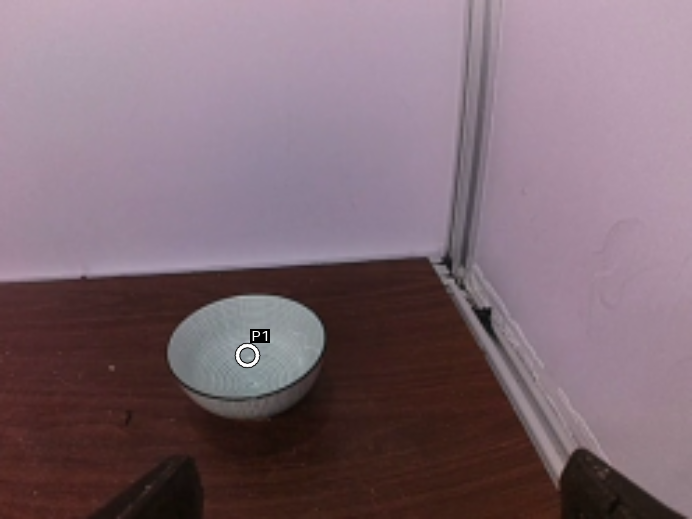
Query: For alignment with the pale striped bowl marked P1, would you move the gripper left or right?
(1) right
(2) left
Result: 2
